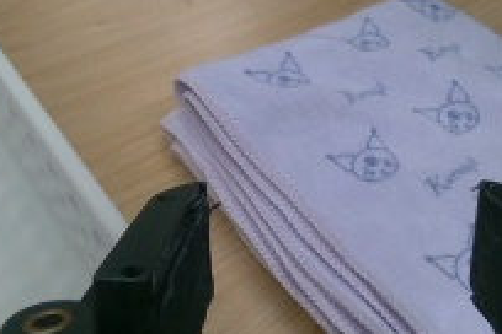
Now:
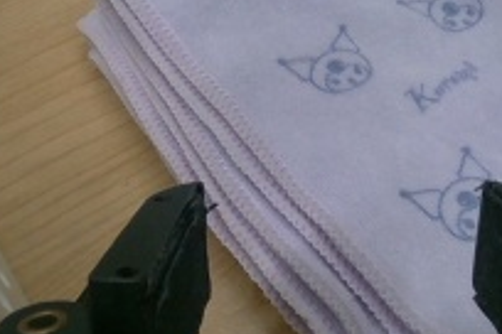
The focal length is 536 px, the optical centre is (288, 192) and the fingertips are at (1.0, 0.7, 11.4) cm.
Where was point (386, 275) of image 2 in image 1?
[421, 318]
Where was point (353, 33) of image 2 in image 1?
[381, 134]
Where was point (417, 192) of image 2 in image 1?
[438, 258]
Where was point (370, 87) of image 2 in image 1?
[397, 177]
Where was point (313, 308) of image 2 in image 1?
out of view
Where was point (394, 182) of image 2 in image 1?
[421, 250]
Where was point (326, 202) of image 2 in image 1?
[371, 265]
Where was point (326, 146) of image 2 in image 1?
[368, 222]
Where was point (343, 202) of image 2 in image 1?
[384, 265]
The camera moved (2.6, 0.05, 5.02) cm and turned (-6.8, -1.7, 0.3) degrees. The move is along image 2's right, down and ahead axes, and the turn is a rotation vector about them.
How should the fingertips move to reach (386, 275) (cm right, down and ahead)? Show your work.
Same point in image 1: (421, 318)
Lens distortion: small
With the camera's turn undone = (421, 318) rotated by (6.8, 1.7, -0.3) degrees = (436, 252)
Disparity in x = 436 - 386 = 50 px
Pixels from centre = 436 - 288 = 148 px
Depth = (focal length * move right - pixels from centre * move ahead) / disparity = (536 * 2.6 - 148 * 5.02) / 50 = (1393.6 - 742.96) / 50 = 650.64 / 50 = 13.0 cm
Right of the camera = (x - centre x) * depth / focal length = (386 - 288) * 13.0 / 536 = 2.4 cm
Down from the camera = (y - centre y) * depth / focal length = (275 - 192) * 13.0 / 536 = 2.0 cm
From the fingertips = (right, down, depth) - fingertips = (2.4, 2.0, 13.0) - (1.0, 0.7, 11.4) = (1.4, 1.3, 1.6) cm
Between the fingers? maybe
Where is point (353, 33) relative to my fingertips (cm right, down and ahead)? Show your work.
Same point in image 1: (381, 134)
Lens distortion: small
With the camera's turn undone = (381, 134) rotated by (6.8, 1.7, -0.3) degrees = (399, 67)
Disparity in x = 399 - 353 = 46 px
Pixels from centre = 399 - 288 = 111 px
Depth = (focal length * move right - pixels from centre * move ahead) / disparity = (536 * 2.6 - 111 * 5.02) / 46 = (1393.6 - 557.22) / 46 = 836.38 / 46 = 18.2 cm
Right of the camera = (x - centre x) * depth / focal length = (353 - 288) * 18.2 / 536 = 2.2 cm
Down from the camera = (y - centre y) * depth / focal length = (33 - 192) * 18.2 / 536 = -5.4 cm
From the fingertips = (right, down, depth) - fingertips = (2.2, -5.4, 18.2) - (1.0, 0.7, 11.4) = (1.2, -6.1, 6.8) cm
Between the fingers? no
